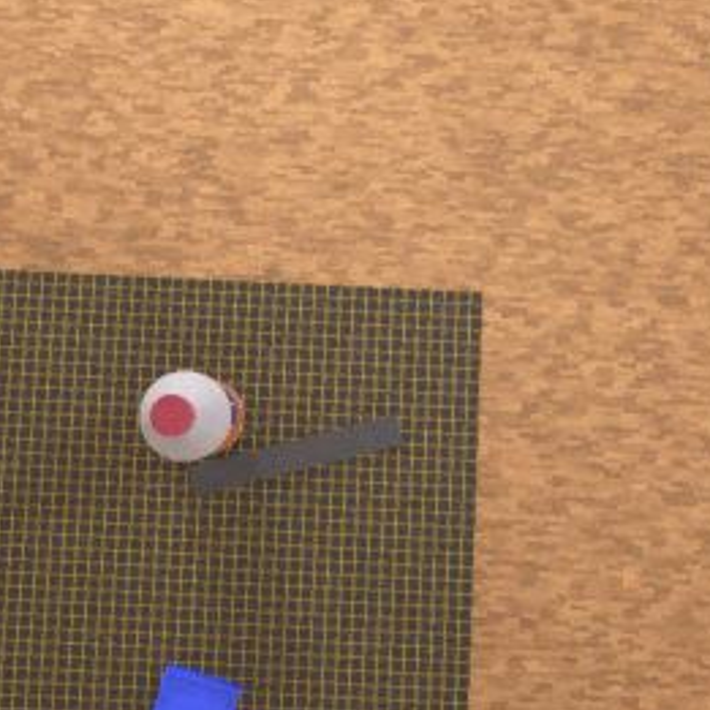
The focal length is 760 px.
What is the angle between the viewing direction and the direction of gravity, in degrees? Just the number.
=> 6
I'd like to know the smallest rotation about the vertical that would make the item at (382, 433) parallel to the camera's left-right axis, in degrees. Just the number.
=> 14
